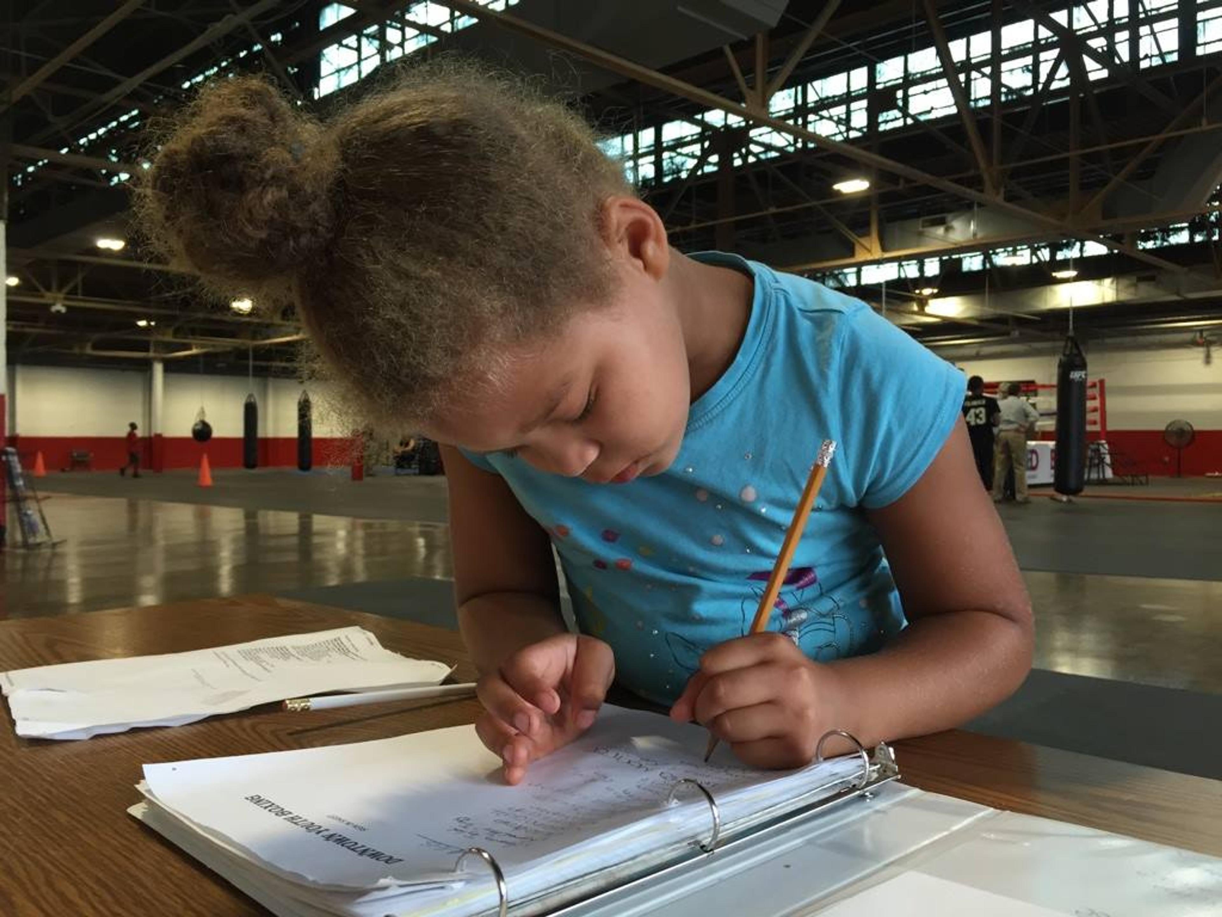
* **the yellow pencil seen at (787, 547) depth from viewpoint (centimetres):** 67.4
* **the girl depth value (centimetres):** 68.3
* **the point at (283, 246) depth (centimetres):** 65.8
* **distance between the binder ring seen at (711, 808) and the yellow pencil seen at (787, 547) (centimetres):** 15.3
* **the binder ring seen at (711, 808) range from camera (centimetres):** 56.7
